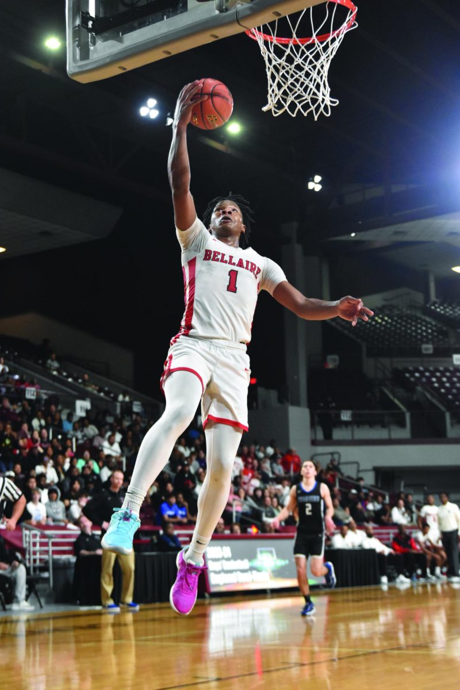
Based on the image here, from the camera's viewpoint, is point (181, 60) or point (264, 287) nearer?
point (264, 287)

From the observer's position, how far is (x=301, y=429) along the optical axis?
2694cm

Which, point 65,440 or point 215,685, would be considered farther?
point 65,440

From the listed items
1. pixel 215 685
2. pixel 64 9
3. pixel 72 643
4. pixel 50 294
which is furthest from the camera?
pixel 50 294

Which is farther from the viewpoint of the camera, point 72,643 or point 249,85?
point 249,85

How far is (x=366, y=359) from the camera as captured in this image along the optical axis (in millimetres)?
31500

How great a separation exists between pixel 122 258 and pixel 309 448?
30.6 ft

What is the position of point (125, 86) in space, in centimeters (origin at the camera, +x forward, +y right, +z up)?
(1841, -241, 597)

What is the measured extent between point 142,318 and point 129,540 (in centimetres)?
2662

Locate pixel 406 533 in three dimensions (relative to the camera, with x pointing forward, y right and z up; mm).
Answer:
(20609, 4561, -4874)

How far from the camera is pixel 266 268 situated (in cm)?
523

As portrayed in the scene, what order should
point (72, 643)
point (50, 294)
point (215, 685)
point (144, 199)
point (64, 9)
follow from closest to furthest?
point (215, 685) → point (72, 643) → point (64, 9) → point (144, 199) → point (50, 294)

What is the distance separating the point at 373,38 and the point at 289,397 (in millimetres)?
13888

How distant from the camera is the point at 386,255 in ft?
112

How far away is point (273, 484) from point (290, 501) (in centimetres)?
974

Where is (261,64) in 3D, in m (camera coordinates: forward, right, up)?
(18.48, 0.74, 6.52)

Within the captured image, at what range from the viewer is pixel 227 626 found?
29.5ft

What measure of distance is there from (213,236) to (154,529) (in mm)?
10853

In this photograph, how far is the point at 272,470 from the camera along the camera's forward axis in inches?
895

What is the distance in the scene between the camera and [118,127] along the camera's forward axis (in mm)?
20250

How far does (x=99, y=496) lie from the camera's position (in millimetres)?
11922

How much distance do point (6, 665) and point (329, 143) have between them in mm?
19746

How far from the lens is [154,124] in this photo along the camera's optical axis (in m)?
19.9
